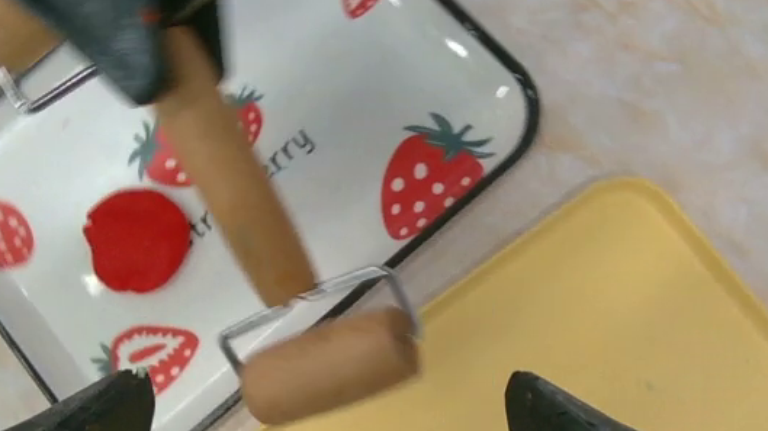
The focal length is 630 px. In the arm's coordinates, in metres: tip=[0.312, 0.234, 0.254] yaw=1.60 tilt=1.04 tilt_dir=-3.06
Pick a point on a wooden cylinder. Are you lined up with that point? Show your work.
Wooden cylinder: pixel (352, 359)
Spot straight below the gripper: (344, 391)
Offset right in the picture ~ 0.002 m
Offset up in the picture ~ 0.010 m
Picture right, in the arm's axes = (cos(yaw), sin(yaw)) = (cos(1.60), sin(1.60)) = (-0.029, 1.000)
Picture up, in the arm's axes = (-sin(yaw), cos(yaw)) = (-1.000, -0.029)
Move = offset right * picture right + offset up * picture up = 0.002 * (-0.029, 1.000) + 0.010 * (-1.000, -0.029) = (-0.010, 0.002) m
New position = tip + move = (0.312, 0.234) + (-0.010, 0.002) = (0.302, 0.236) m
Distance to move = sqrt((-0.010)**2 + 0.002**2) = 0.010 m
Lined up (within 0.02 m)? 0.010 < 0.02, so yes
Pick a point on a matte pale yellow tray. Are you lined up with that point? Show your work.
Matte pale yellow tray: pixel (609, 305)
Spot straight below the gripper: (344, 391)
Offset right in the picture ~ 0.144 m
Offset up in the picture ~ 0.055 m
Picture right, in the arm's axes = (cos(yaw), sin(yaw)) = (cos(1.60), sin(1.60)) = (-0.029, 1.000)
Picture up, in the arm's axes = (-sin(yaw), cos(yaw)) = (-1.000, -0.029)
Move = offset right * picture right + offset up * picture up = 0.144 * (-0.029, 1.000) + 0.055 * (-1.000, -0.029) = (-0.059, 0.142) m
New position = tip + move = (0.312, 0.234) + (-0.059, 0.142) = (0.253, 0.376) m
Distance to move = sqrt((-0.059)**2 + 0.142**2) = 0.154 m
Lined up (within 0.02 m)? 0.154 >= 0.02, so no
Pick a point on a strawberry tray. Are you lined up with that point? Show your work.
Strawberry tray: pixel (385, 102)
Spot straight below the gripper: (344, 391)
Offset right in the picture ~ 0.011 m
Offset up in the picture ~ 0.188 m
Picture right, in the arm's axes = (cos(yaw), sin(yaw)) = (cos(1.60), sin(1.60)) = (-0.029, 1.000)
Picture up, in the arm's axes = (-sin(yaw), cos(yaw)) = (-1.000, -0.029)
Move = offset right * picture right + offset up * picture up = 0.011 * (-0.029, 1.000) + 0.188 * (-1.000, -0.029) = (-0.188, 0.006) m
New position = tip + move = (0.312, 0.234) + (-0.188, 0.006) = (0.124, 0.240) m
Distance to move = sqrt((-0.188)**2 + 0.006**2) = 0.188 m
Lined up (within 0.02 m)? 0.188 >= 0.02, so no
